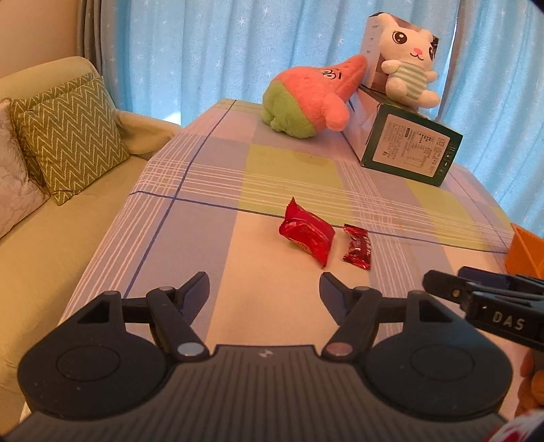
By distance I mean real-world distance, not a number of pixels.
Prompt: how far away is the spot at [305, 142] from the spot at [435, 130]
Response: Straight line: 25.8 centimeters.

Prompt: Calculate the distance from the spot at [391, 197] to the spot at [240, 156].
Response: Approximately 25.0 centimeters.

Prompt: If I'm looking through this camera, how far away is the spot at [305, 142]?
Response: 47.1 centimeters.

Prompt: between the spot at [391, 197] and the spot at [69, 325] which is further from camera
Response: The spot at [391, 197] is deeper.

